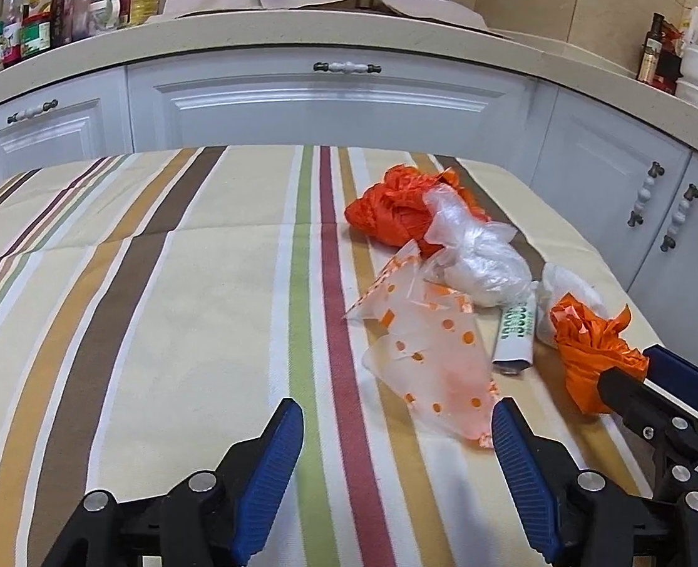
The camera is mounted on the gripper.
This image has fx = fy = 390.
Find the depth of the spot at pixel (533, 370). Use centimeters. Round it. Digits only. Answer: 19
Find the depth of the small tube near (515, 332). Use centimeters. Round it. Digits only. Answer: 20
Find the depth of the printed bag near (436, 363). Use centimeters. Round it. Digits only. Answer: 15
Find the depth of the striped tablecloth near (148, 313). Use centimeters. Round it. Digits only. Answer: 21
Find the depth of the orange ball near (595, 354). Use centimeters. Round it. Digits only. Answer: 15
